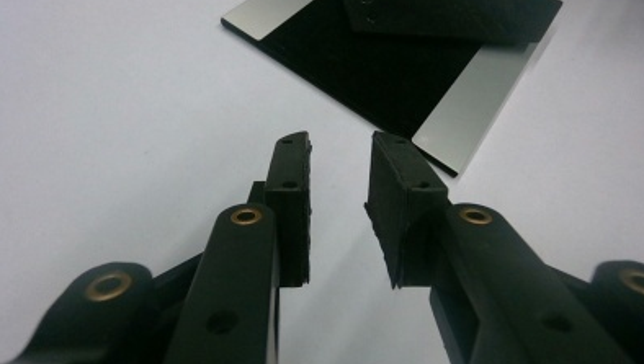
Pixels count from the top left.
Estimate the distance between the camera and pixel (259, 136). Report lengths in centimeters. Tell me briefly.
Pixel (259, 136) has a depth from the camera of 17.6 cm.

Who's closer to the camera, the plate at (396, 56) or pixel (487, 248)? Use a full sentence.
Comparing how far the plate at (396, 56) and pixel (487, 248) are from the camera, the nearer is pixel (487, 248).

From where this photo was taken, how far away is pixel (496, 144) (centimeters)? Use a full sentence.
From where the picture was taken, pixel (496, 144) is about 19.6 cm away.

